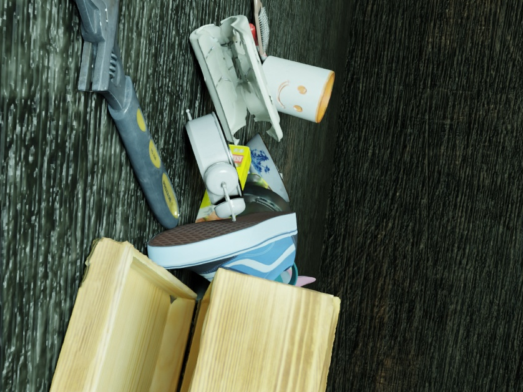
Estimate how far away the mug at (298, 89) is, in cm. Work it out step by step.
Endpoints: (261, 66), (333, 84)
Real span ~ 11.5 cm
Span in pixels = sqrt((333 - 261)**2 + (84 - 66)**2) = 74 px
Focal length ~ 570 px
Depth = focal length * real span / span in pixels = 570 * 11.5 / 74 = 88.6 cm
